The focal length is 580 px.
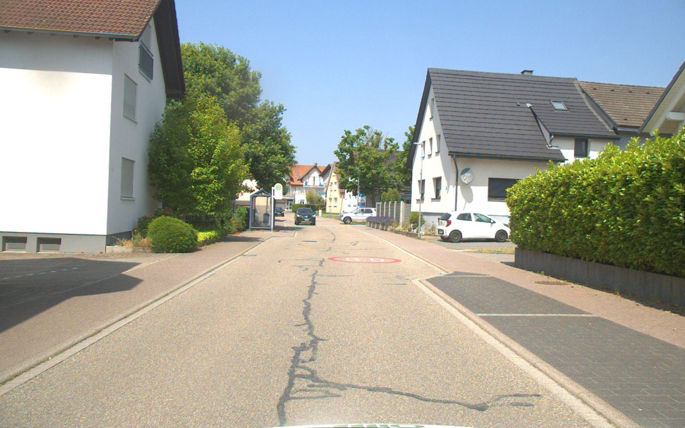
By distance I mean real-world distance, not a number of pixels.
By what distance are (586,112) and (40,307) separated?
107ft

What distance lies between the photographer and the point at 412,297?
10569mm

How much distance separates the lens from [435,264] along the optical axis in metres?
17.3

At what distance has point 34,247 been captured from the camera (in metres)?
17.8

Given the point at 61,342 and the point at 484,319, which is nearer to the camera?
the point at 61,342

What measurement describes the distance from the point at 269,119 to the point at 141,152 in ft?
53.4

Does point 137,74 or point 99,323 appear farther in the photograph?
point 137,74

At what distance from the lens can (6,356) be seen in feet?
19.1

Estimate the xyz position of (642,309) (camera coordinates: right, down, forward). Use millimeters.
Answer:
(4777, 1520, 9336)

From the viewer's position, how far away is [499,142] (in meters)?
31.6

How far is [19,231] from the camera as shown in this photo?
58.2 feet

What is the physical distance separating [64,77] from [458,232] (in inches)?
724

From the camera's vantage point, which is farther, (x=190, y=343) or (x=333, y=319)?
(x=333, y=319)

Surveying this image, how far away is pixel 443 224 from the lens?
28935 mm

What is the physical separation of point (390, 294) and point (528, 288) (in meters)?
2.96

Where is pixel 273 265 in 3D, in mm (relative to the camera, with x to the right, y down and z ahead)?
(-2068, 1451, 15859)

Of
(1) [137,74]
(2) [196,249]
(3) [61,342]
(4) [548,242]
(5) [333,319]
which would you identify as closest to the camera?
(3) [61,342]

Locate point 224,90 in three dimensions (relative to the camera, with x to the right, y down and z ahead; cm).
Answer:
(-797, -740, 3711)

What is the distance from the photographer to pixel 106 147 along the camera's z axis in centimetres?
1806

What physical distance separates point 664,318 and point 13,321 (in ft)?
29.6

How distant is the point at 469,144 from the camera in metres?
31.1

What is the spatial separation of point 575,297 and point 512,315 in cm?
260

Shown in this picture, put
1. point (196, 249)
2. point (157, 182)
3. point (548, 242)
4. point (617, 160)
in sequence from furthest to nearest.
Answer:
point (157, 182), point (196, 249), point (548, 242), point (617, 160)
